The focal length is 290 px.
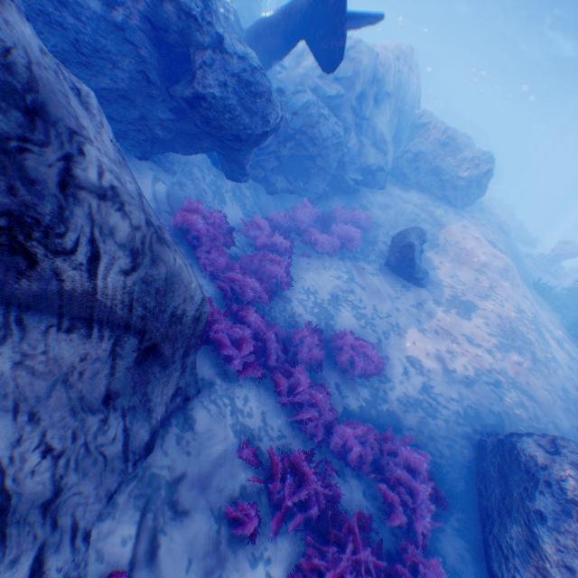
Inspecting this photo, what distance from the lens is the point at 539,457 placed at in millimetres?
5406

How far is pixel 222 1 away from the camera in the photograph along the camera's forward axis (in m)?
8.89

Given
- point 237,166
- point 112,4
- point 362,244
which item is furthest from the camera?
point 362,244

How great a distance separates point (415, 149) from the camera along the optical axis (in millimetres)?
14844

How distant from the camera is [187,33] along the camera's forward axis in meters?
5.76

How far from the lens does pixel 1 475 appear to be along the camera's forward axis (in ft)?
7.16

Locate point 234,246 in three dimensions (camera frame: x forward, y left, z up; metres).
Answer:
(8.70, 1.65, 1.29)

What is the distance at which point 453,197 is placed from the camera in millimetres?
14688

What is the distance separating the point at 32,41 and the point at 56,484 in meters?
3.67

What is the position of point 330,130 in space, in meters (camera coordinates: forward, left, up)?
(11.09, -1.58, 6.08)

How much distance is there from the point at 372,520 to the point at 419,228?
855 cm

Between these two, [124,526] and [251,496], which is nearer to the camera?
[124,526]

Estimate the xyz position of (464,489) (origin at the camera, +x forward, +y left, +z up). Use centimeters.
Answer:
(612, -372, -426)

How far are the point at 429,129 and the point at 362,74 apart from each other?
5.57 m

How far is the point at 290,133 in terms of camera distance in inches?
412

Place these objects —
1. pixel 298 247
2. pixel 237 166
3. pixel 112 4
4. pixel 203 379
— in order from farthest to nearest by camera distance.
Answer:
pixel 298 247
pixel 237 166
pixel 112 4
pixel 203 379

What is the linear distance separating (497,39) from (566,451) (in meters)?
43.5

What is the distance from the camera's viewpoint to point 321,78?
1215 cm

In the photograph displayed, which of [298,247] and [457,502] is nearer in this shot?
[457,502]

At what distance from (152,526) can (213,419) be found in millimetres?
1607

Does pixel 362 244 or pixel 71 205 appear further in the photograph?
pixel 362 244

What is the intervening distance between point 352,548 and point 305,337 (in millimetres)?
4347

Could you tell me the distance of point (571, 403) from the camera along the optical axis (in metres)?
8.30
